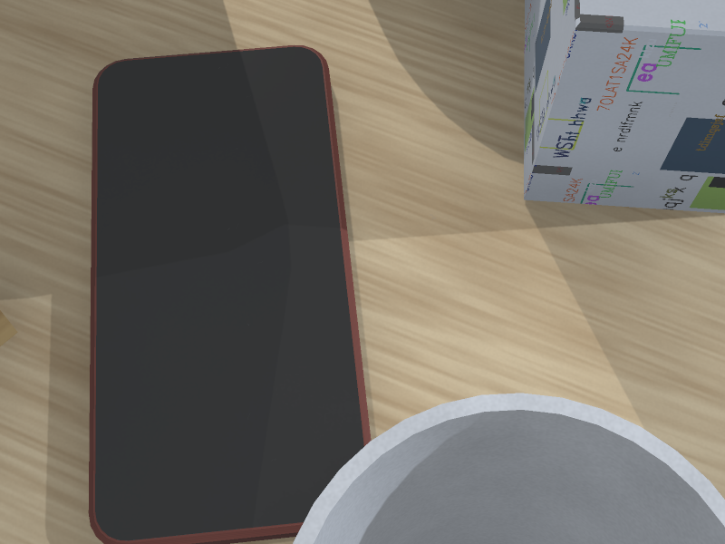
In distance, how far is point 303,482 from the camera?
0.251 metres

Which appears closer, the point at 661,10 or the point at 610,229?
the point at 661,10

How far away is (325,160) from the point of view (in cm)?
29.1

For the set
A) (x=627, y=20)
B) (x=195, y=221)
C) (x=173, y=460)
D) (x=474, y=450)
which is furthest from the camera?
(x=195, y=221)

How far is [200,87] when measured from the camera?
0.302m

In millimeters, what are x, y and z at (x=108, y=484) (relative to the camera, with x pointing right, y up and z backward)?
(-63, -53, -251)

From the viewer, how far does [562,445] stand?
0.182 meters

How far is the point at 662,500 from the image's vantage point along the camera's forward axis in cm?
17.7

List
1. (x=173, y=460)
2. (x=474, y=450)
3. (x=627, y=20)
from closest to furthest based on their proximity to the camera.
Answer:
1. (x=474, y=450)
2. (x=627, y=20)
3. (x=173, y=460)

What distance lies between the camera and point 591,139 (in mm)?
264

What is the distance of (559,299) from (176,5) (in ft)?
0.506

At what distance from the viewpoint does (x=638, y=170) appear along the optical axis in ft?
0.904

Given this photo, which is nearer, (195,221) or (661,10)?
(661,10)

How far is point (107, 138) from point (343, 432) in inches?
4.40

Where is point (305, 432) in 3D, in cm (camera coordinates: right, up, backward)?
(-1.4, -4.1, -25.7)

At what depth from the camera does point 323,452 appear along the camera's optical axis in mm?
254

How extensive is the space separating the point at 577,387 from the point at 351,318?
0.208 feet

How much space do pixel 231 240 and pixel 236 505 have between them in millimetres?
73

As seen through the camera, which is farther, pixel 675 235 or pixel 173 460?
pixel 675 235

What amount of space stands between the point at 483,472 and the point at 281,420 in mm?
76

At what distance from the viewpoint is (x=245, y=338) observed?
0.268 m

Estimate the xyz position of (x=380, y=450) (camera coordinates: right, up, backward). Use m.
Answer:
(0.003, -0.030, -0.170)

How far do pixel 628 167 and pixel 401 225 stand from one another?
6.5cm
